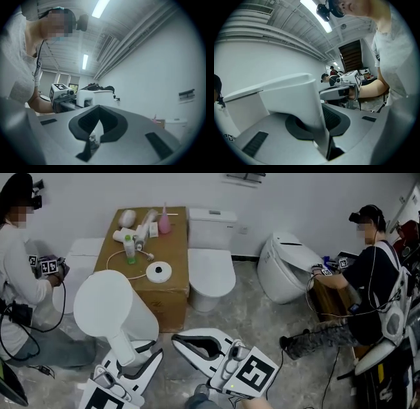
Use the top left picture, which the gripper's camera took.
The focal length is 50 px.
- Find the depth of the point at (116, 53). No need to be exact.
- Approximately 5 ft.
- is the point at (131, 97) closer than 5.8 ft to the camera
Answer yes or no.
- yes
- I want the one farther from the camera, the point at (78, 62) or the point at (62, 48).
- The point at (78, 62) is the farther one.
